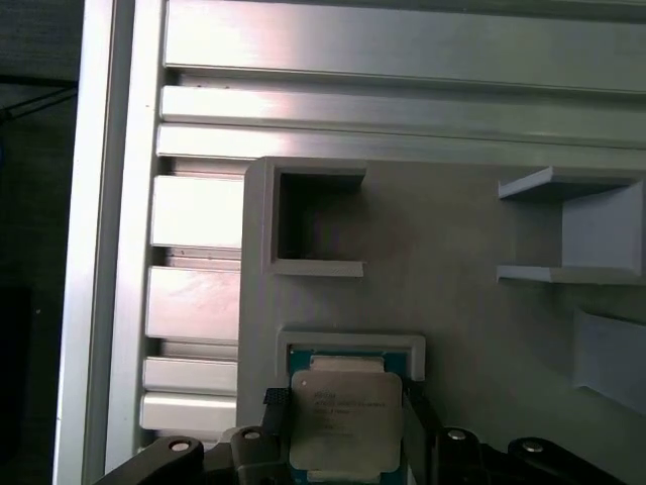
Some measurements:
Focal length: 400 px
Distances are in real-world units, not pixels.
1. Estimate the distance that separates the spot at column 246, row 62 and the spot at column 615, row 75.
approximately 16.4 cm
2. i need the depth for the spot at column 503, row 163
approximately 17.7 cm
3. Estimate depth: the spot at column 246, row 62.
approximately 17.7 cm
4. The spot at column 511, row 165 or the spot at column 23, row 248, farther from camera?
the spot at column 23, row 248
5. Tell me the distance between the camera and the spot at column 615, row 75.
approximately 17.7 cm
6. Give an estimate of the distance between the spot at column 312, row 332 and the spot at column 525, row 320.
approximately 9.0 cm
